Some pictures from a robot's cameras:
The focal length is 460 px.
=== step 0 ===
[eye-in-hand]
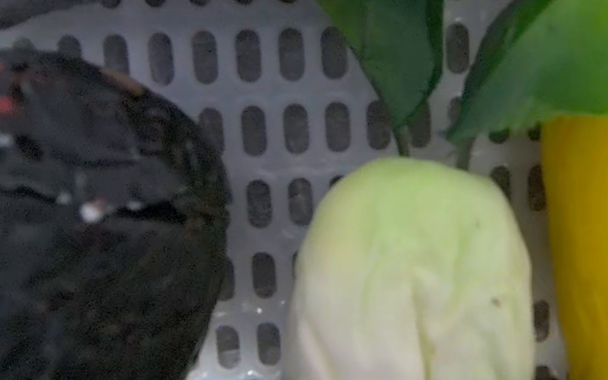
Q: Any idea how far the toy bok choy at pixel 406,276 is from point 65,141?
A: 5.1 cm
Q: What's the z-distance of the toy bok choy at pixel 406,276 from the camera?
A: 7.0 cm
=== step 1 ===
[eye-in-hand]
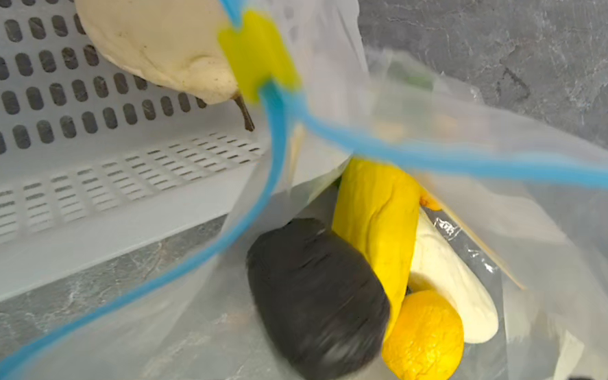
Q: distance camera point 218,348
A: 29.3 cm
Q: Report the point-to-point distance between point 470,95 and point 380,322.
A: 22.3 cm
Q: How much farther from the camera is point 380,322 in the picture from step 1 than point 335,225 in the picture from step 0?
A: 17.4 cm
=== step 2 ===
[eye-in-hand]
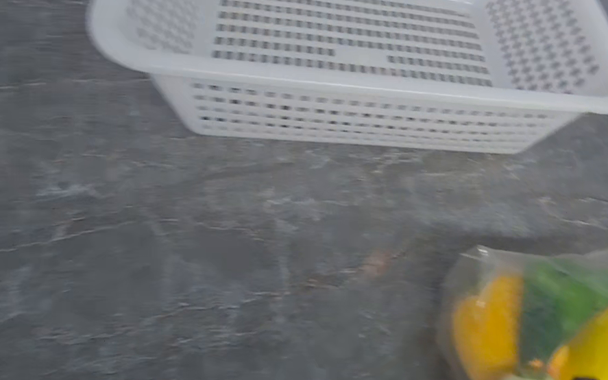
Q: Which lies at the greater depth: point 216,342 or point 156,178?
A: point 156,178
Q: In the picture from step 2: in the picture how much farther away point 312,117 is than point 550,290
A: 7.9 cm
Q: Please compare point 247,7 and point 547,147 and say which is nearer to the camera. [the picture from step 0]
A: point 547,147
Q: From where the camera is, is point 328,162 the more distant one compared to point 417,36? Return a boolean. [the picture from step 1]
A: false
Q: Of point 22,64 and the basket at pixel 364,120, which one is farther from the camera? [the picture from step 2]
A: point 22,64
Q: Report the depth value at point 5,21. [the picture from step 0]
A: 9.2 cm
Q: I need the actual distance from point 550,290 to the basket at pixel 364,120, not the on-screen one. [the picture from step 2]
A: 15.4 cm
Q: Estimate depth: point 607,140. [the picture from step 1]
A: 48.5 cm
